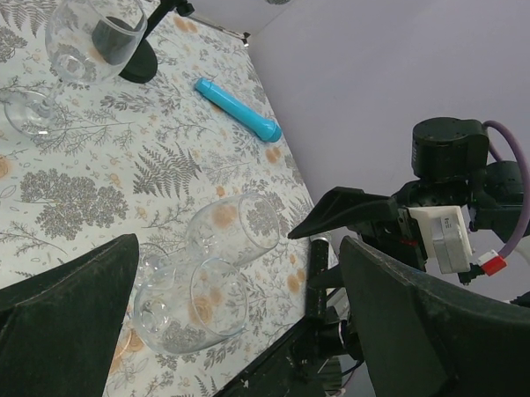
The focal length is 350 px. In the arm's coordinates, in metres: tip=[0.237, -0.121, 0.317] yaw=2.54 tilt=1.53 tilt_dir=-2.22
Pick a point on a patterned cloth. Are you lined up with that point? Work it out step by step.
Patterned cloth: pixel (146, 153)
Going straight down, the gripper lands at: (8, 352)
Gap right in the image ≈ 0.083 m
Gap up in the image ≈ 0.305 m
Image right, in the arm's axes = (cos(yaw), sin(yaw)) = (cos(2.54), sin(2.54)) = (-0.824, 0.566)
Image up, in the arm's axes = (-sin(yaw), cos(yaw)) = (-0.566, -0.824)
Move = gap right * image right + gap up * image up = 0.083 * (-0.824, 0.566) + 0.305 * (-0.566, -0.824) = (-0.241, -0.204) m
Goal = tip + move = (0.237, -0.121) + (-0.241, -0.204) = (-0.004, -0.325) m
Length of the move = sqrt((-0.241)^2 + (-0.204)^2) = 0.316 m
Lined up (within 0.02 m)? 0.316 >= 0.02, so no
